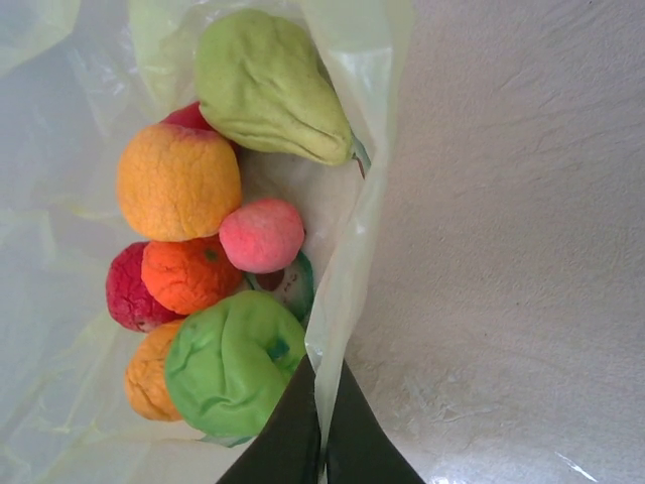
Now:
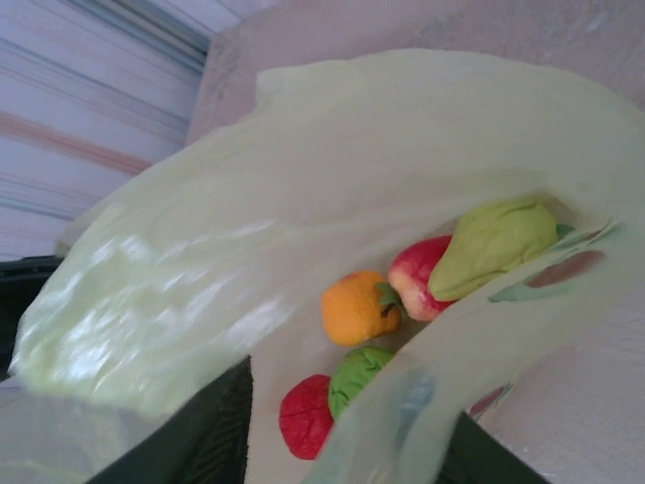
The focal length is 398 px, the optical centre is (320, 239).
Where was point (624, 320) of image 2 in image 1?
[534, 105]
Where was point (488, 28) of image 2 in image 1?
out of view
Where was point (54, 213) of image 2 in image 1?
out of view
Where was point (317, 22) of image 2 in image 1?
out of view
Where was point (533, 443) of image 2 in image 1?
[457, 363]
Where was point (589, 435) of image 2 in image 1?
[530, 319]
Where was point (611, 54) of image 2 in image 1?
out of view
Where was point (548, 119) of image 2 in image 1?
out of view
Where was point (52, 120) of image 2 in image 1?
out of view
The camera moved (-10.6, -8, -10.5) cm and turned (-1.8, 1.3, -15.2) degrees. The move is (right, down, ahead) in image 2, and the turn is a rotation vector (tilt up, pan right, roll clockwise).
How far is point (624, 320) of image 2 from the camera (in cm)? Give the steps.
Same point in image 1: (534, 105)
Lens distortion: small
Without the rotation = (534, 105) rotated by (1.8, -1.3, 15.2) degrees = (553, 153)
Disparity in y = 153 - 320 = -167 px
Pixels from centre = 153 - 239 = -86 px
Depth = (focal length * move down - pixels from centre * move ahead) / disparity = (398 * (-8) - (-86) * (-10.5)) / (-167) = (-3184 - 903) / (-167) = -4087 / (-167) = 24.5 cm
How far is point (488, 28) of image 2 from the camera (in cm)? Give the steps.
Same point in image 1: out of view, so can't triangulate
Estimated depth: about 34.7 cm
